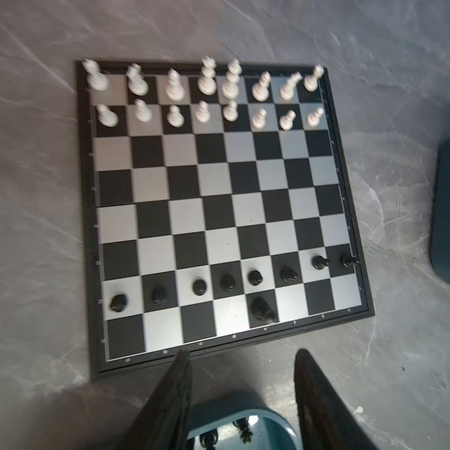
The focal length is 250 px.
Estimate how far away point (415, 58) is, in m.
0.425
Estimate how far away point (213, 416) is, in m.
0.226
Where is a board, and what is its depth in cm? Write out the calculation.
Position in the image: (221, 186)
Edges: (83, 219), (351, 202)
Size in the image = √((351 − 83)² + (219 − 202)²) = 269 px
True size ≈ 31.3 cm
Depth = focal length × true size ÷ size in the image = 250 × 31.3 ÷ 269 = 29.1 cm
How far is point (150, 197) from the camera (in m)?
0.276
